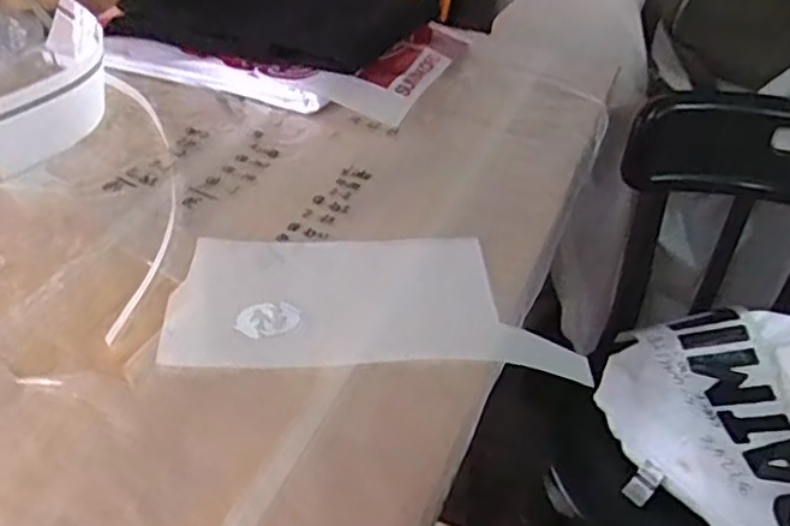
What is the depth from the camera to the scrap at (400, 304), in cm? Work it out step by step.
Edge pixels: (158, 340), (587, 360)
True size across the view: about 28.6 cm
Size in pixels = sqrt((587 - 158)^2 + (360 - 340)^2) = 429 px
Focal length: about 730 px
Depth = focal length * true size / size in pixels = 730 * 28.6 / 429 = 48.7 cm
